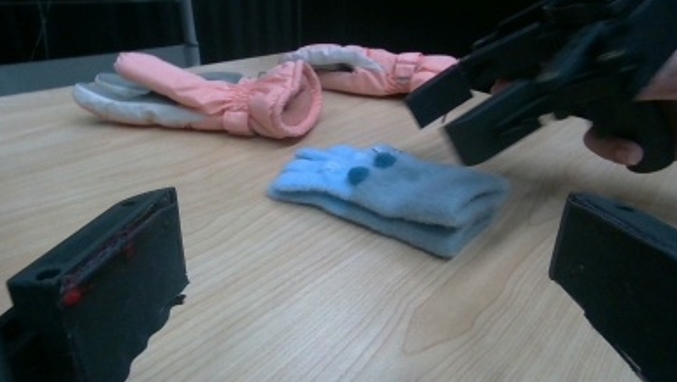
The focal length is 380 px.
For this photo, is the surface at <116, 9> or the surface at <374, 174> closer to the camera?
the surface at <374, 174>
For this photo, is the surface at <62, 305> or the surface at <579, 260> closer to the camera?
the surface at <62, 305>
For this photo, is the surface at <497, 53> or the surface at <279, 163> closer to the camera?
the surface at <497, 53>
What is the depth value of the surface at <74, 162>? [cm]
27.5cm
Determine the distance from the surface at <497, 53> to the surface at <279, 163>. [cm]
16.2cm
